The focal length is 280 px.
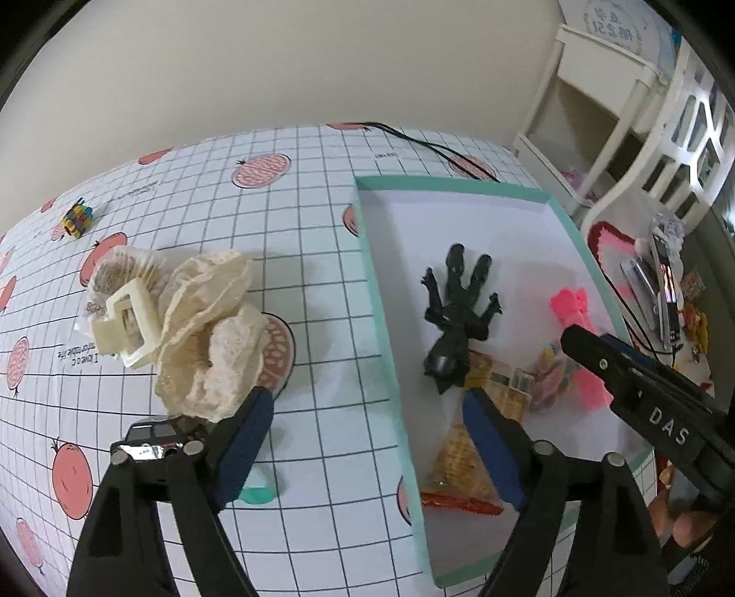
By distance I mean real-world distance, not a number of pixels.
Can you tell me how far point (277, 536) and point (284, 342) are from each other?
12.3 centimetres

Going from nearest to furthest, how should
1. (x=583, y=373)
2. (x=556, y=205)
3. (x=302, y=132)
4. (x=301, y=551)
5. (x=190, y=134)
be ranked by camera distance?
(x=301, y=551) → (x=583, y=373) → (x=556, y=205) → (x=302, y=132) → (x=190, y=134)

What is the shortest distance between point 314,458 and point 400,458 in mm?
49

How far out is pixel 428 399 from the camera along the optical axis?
167 millimetres

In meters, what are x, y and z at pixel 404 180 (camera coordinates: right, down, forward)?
(0.033, -0.119, 0.228)

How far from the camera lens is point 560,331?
0.201 metres

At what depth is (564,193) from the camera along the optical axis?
1.118 ft

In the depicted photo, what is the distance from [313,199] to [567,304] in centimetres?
24.4

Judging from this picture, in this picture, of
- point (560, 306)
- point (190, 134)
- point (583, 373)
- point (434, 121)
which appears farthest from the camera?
point (434, 121)

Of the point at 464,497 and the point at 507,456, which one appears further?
the point at 464,497

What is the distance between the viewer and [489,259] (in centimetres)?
19.1

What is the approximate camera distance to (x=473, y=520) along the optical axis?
0.132 m

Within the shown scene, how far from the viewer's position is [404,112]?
38.7 centimetres

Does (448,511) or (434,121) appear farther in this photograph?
(434,121)

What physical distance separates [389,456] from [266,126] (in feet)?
1.601

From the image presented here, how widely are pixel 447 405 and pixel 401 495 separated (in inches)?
2.47

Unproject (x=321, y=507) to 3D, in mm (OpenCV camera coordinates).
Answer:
(-26, 109, 132)

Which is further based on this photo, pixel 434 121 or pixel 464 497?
pixel 434 121

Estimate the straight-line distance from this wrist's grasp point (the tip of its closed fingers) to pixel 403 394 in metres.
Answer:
0.045

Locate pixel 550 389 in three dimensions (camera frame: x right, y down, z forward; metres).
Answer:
(0.120, 0.048, 0.152)

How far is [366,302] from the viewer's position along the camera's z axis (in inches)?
7.80

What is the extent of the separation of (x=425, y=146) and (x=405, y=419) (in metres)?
0.327

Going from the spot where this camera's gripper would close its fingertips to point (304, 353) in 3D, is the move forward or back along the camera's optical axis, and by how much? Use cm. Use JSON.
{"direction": "forward", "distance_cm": 4.5}

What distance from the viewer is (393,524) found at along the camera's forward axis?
0.428ft

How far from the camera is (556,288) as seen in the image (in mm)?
222

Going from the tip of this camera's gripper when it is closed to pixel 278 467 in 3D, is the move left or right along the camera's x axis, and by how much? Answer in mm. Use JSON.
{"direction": "left", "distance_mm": 50}

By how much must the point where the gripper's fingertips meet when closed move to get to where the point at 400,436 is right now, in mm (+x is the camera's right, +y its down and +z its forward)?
(18, 29, 9)
